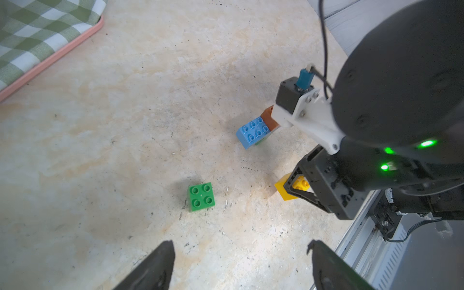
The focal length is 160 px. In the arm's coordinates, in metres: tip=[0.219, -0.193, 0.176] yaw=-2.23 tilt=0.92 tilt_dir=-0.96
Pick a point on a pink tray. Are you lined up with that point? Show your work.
Pink tray: pixel (50, 59)
Where the gripper would land, going straight down: (197, 233)
Offset right in the picture ≈ -0.226 m
Offset up in the picture ≈ 0.215 m
Picture right, in the arm's axes = (cos(yaw), sin(yaw)) = (cos(-2.23), sin(-2.23)) = (-0.612, -0.790)
Picture up, in the arm's axes = (-sin(yaw), cos(yaw)) = (0.790, -0.612)
Move = offset right × picture right + offset up × picture up = -0.226 × (-0.612, -0.790) + 0.215 × (0.790, -0.612) = (0.308, 0.047) m
New position = tip + move = (0.219, -0.193) + (0.308, 0.047) = (0.527, -0.146) m
Distance to move = √(0.308² + 0.047²) = 0.312 m
Lined up (within 0.02 m)? 0.312 ≥ 0.02, so no
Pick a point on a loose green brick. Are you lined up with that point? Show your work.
Loose green brick: pixel (201, 197)
Where the gripper would land, going straight down: (197, 233)
Offset right in the picture ≈ -0.004 m
Offset up in the picture ≈ 0.044 m
Picture right, in the arm's axes = (cos(yaw), sin(yaw)) = (cos(-2.23), sin(-2.23)) = (-0.612, -0.790)
Picture up, in the arm's axes = (-sin(yaw), cos(yaw)) = (0.790, -0.612)
Move = offset right × picture right + offset up × picture up = -0.004 × (-0.612, -0.790) + 0.044 × (0.790, -0.612) = (0.037, -0.024) m
New position = tip + move = (0.219, -0.193) + (0.037, -0.024) = (0.256, -0.217) m
Distance to move = √(0.037² + (-0.024)²) = 0.044 m
Lined up (within 0.02 m)? 0.044 ≥ 0.02, so no
